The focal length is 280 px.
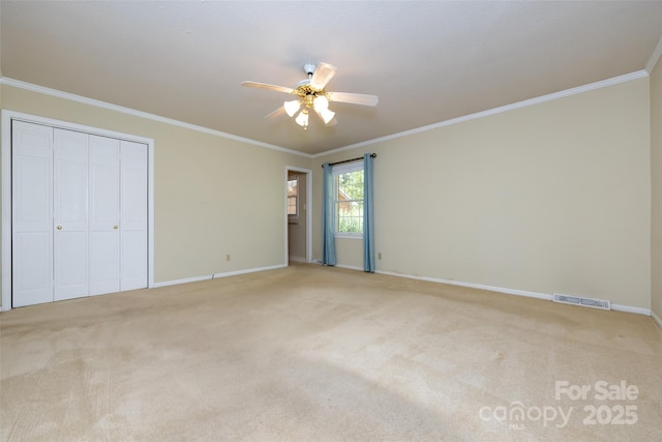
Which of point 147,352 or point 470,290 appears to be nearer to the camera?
point 147,352

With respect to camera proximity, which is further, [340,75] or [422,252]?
[422,252]

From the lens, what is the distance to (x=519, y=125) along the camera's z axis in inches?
146

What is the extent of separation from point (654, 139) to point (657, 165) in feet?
1.02

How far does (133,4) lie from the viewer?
1992mm

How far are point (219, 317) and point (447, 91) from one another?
141 inches

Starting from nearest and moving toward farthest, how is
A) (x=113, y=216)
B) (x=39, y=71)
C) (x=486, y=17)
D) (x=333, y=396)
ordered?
(x=333, y=396) → (x=486, y=17) → (x=39, y=71) → (x=113, y=216)

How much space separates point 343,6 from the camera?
2.00 metres

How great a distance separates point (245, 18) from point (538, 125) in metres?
3.58

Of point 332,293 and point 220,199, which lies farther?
point 220,199

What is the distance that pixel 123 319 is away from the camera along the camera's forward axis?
111 inches

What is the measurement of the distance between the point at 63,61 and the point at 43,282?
8.14 feet

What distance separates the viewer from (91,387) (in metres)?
1.67

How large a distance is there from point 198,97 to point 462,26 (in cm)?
295

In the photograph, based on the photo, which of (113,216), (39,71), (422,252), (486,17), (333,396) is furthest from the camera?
(422,252)

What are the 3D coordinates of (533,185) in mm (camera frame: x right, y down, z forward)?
(2582, -449, 3602)

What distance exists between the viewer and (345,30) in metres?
2.24

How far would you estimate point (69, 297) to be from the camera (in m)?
3.50

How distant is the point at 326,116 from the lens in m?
2.81

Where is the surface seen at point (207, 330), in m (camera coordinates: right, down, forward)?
(-1.12, 0.99, 2.54)

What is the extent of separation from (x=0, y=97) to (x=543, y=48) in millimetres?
5496

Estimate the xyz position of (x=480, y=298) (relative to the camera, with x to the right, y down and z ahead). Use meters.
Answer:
(1.88, 0.97, 3.54)

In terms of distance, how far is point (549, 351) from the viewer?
213 centimetres
